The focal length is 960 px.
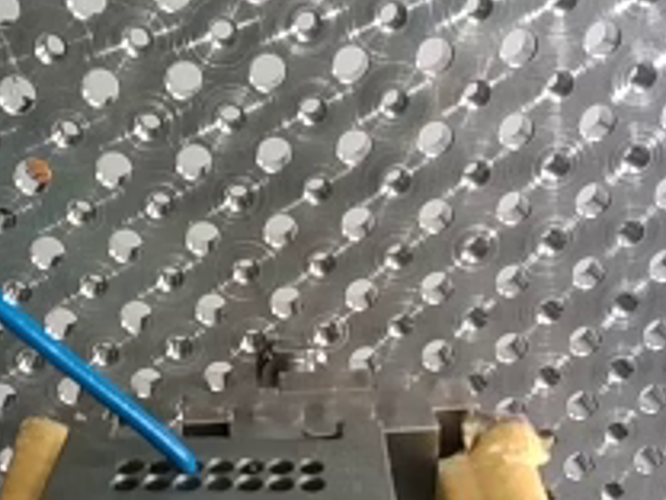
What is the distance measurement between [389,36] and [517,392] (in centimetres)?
10.6

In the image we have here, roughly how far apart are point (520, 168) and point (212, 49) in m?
0.084

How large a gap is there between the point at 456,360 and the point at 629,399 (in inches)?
2.07

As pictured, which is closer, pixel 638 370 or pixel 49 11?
pixel 49 11

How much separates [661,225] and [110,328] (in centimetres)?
14.8

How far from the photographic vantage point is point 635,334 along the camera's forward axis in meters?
0.273

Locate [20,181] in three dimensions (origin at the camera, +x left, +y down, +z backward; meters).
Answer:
(0.078, -0.017, -0.237)

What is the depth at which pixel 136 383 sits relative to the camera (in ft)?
0.849

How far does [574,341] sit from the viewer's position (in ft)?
0.892

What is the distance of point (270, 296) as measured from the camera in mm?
255

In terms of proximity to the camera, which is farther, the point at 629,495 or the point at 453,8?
the point at 629,495

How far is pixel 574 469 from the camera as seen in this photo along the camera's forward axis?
287mm

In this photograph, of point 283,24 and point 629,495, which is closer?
point 283,24

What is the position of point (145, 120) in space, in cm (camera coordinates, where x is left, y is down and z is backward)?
(4.6, -3.2, -23.6)

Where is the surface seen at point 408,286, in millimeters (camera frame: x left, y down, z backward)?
(-20, 10, -260)

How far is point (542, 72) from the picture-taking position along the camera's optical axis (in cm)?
24.5

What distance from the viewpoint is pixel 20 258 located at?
0.243m

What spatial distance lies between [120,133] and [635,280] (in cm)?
14.2

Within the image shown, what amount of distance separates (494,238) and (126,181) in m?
0.097

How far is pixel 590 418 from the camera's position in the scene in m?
0.281

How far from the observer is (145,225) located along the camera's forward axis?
0.802ft
